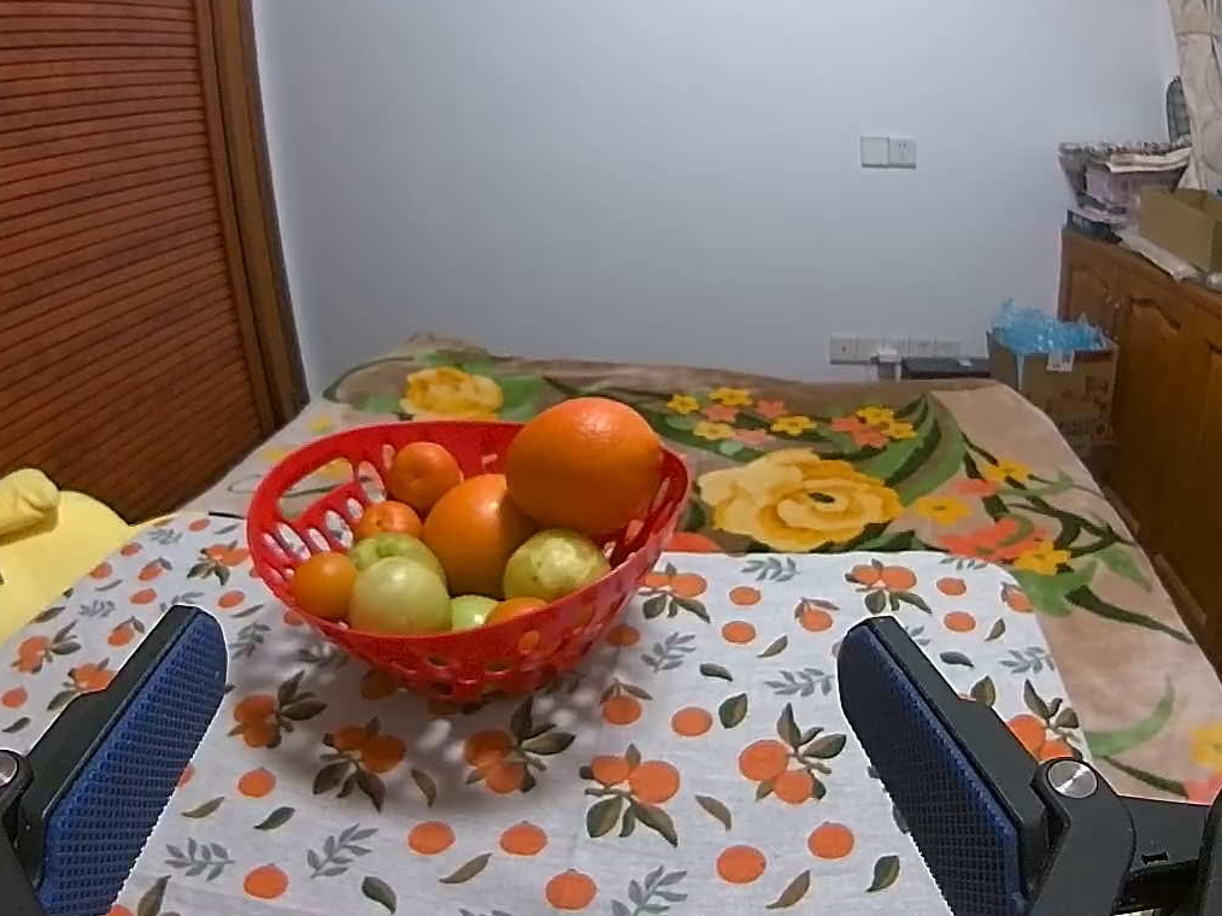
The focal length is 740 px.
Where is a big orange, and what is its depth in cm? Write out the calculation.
Position in the image: (588, 464)
Opposite edges: (510, 449), (660, 479)
Size in the image = sqrt((660 - 510)**2 + (479 - 449)**2) = 153 px
Real size ~ 8.5 cm
Depth = focal length * real size / size in the image = 740 * 8.5 / 153 = 41.1 cm
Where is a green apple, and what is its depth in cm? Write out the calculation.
Position in the image: (554, 562)
Opposite edges: (503, 588), (593, 543)
Size in the image = sqrt((593 - 503)**2 + (588 - 543)**2) = 101 px
Real size ~ 5.2 cm
Depth = focal length * real size / size in the image = 740 * 5.2 / 101 = 38.1 cm
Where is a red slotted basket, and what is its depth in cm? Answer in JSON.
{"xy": [494, 659], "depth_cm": 31.8}
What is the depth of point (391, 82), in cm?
215.3
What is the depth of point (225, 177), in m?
1.302
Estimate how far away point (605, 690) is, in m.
0.375
